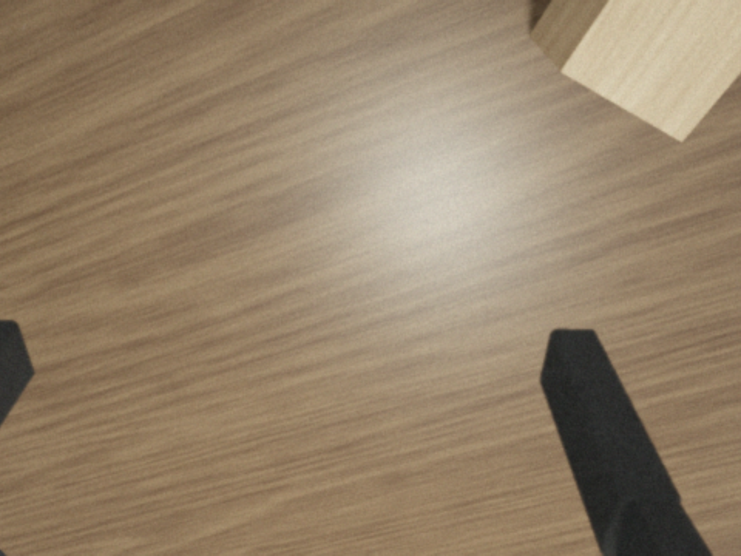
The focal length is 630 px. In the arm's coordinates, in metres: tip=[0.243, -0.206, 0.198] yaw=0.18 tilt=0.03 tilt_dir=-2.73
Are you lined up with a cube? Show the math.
Cube: pixel (658, 51)
Going straight down, the gripper lands at: (339, 70)
Offset right in the image: about 0.095 m
Offset up in the image: about 0.020 m
Image right, in the arm's axes = (cos(yaw), sin(yaw)) = (cos(0.18), sin(0.18)) = (0.984, 0.179)
Image up, in the arm's axes = (-sin(yaw), cos(yaw)) = (-0.179, 0.984)
Move = offset right * image right + offset up * image up = 0.095 * (0.984, 0.179) + 0.020 * (-0.179, 0.984) = (0.090, 0.037) m
New position = tip + move = (0.243, -0.206) + (0.090, 0.037) = (0.333, -0.169) m
Distance to move = sqrt(0.090^2 + 0.037^2) = 0.097 m
Lined up (within 0.02 m)? 0.097 >= 0.02, so no
